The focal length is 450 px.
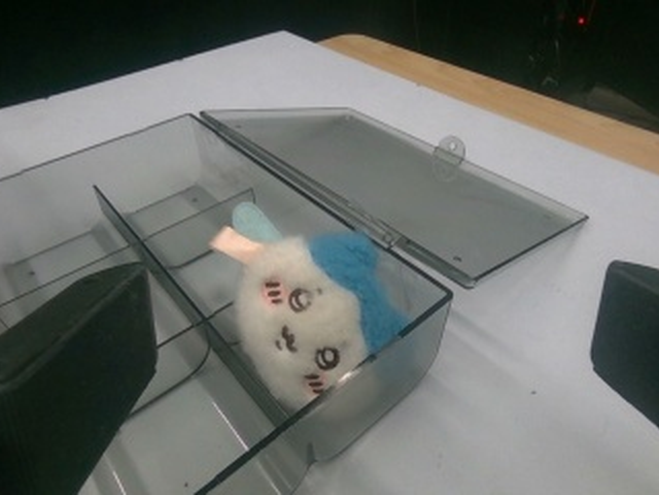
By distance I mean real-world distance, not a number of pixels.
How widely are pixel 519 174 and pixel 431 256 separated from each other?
152mm

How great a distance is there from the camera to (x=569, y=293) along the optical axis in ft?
0.670

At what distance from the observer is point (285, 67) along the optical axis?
0.420m

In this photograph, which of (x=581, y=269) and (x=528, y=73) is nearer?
(x=581, y=269)

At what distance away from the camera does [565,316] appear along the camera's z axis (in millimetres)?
194

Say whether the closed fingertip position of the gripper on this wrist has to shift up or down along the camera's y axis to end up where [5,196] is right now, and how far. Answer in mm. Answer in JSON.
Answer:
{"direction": "up", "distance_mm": 32}

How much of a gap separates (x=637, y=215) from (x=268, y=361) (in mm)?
220

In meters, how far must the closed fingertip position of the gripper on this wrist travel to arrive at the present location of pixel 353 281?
0.035

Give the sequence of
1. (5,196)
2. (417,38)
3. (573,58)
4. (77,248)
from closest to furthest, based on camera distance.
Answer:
(5,196) → (77,248) → (417,38) → (573,58)

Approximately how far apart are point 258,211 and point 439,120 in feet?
0.668

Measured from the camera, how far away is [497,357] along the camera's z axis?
0.588 feet

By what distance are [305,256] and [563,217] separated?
0.160 m

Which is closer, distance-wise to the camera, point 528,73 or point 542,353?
point 542,353

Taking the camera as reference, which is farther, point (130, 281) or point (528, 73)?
point (528, 73)

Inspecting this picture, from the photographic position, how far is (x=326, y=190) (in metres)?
0.187

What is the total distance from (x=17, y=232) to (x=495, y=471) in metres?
0.233

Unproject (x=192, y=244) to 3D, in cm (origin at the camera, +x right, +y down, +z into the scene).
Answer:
(-6.6, -0.1, 21.5)

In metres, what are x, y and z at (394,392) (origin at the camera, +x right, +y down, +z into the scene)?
(0.022, 0.050, 0.153)

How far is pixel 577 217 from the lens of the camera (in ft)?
0.785

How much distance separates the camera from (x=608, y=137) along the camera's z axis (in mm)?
344

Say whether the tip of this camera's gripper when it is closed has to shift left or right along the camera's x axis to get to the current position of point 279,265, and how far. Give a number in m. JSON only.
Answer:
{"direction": "left", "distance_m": 0.024}

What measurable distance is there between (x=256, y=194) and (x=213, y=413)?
107 millimetres

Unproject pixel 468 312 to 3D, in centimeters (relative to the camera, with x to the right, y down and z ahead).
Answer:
(6.1, 2.8, 19.7)

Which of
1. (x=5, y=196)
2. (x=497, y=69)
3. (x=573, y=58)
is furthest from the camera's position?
(x=573, y=58)

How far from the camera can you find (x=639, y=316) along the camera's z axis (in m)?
0.078

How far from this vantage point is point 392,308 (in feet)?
0.494

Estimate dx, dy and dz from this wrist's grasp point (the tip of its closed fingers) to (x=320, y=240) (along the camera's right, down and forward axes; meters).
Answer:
(-0.010, -0.011, 0.046)
